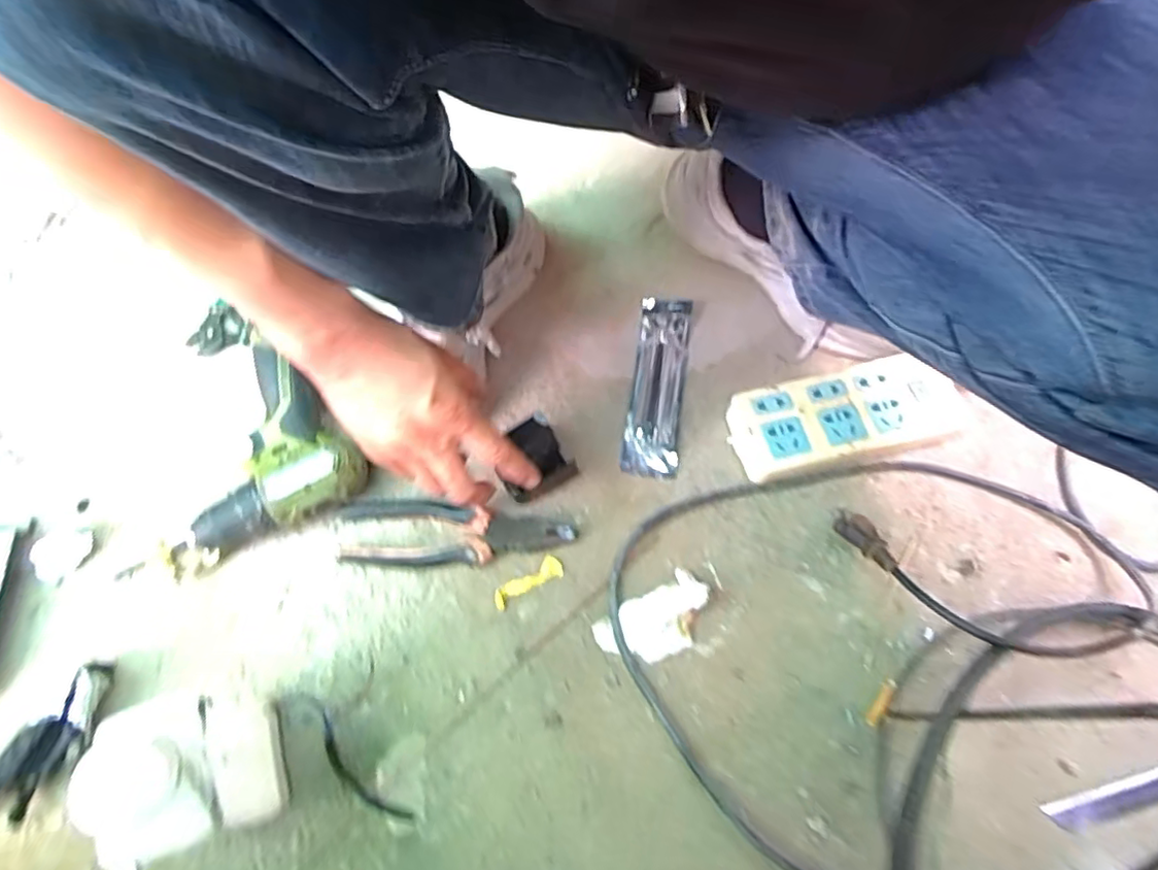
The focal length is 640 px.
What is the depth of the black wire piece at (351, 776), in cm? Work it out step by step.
Edges: (320, 712), (415, 820)
Actual size across the view: about 10.5 cm
Size in the image = sqrt((415 - 320)^2 + (820 - 712)^2) = 144 px
Depth = focal length * actual size / size in the image = 640 * 10.5 / 144 = 46.7 cm
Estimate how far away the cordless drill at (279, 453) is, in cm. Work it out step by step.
Edges: (215, 301), (127, 577)
Actual size across the view: about 25.6 cm
Size in the image = sqrt((215 - 127)^2 + (577 - 301)^2) = 290 px
Depth = focal length * actual size / size in the image = 640 * 25.6 / 290 = 56.5 cm
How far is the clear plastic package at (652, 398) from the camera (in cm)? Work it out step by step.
Edges: (666, 299), (649, 477)
Actual size across the view: about 16.5 cm
Size in the image = sqrt((666 - 649)^2 + (477 - 299)^2) = 179 px
Depth = focal length * actual size / size in the image = 640 * 16.5 / 179 = 59.0 cm
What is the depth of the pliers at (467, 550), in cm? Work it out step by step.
Edges: (341, 519), (574, 521)
Actual size across the view: about 19.6 cm
Size in the image = sqrt((574 - 341)^2 + (521 - 519)^2) = 233 px
Depth = focal length * actual size / size in the image = 640 * 19.6 / 233 = 53.8 cm
